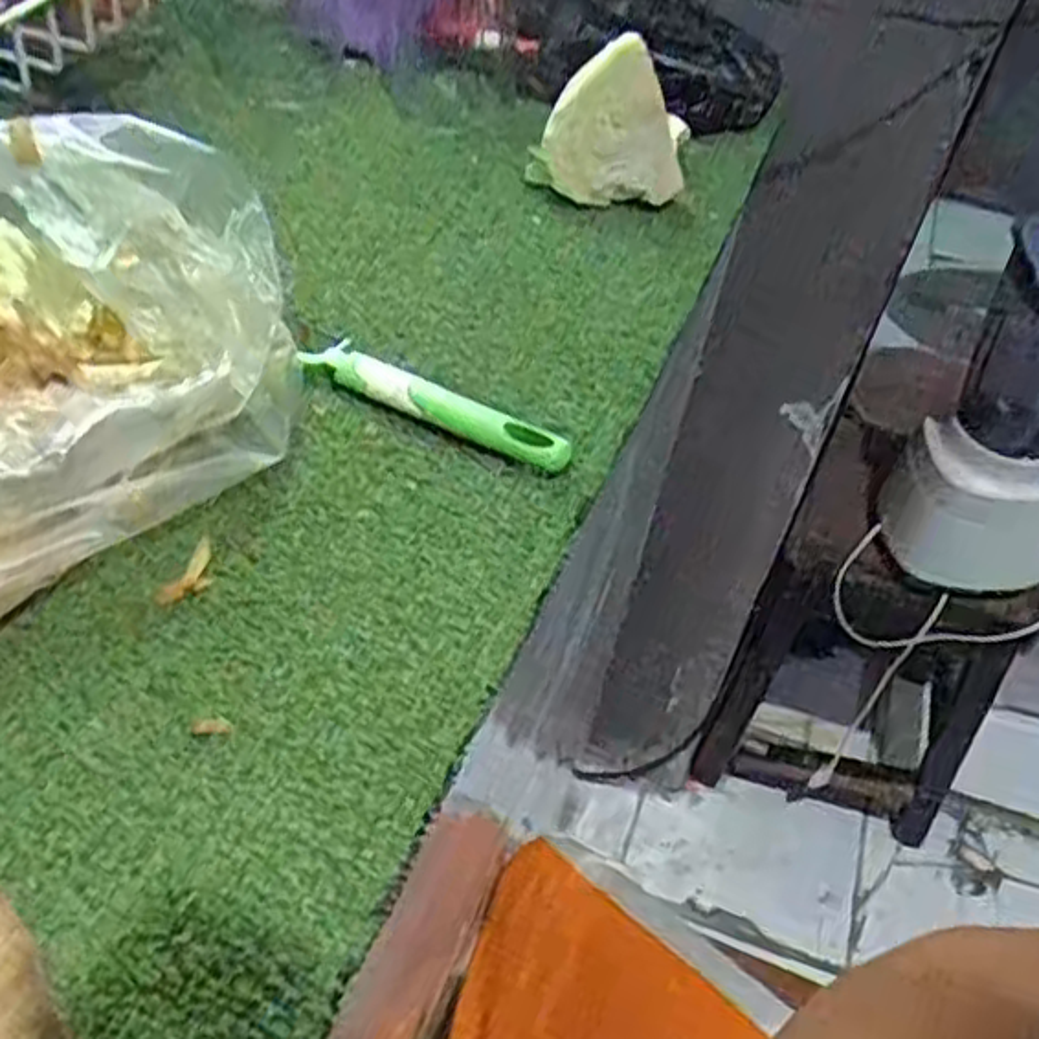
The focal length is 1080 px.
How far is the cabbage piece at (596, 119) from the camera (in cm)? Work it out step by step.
Opposite edges: (624, 32), (624, 202)
Actual span: about 9.2 cm
Span in the image = 202 - 32 = 170 px
Distance from the camera = focal length * actual span / span in the image = 1080 * 9.2 / 170 = 58.4 cm
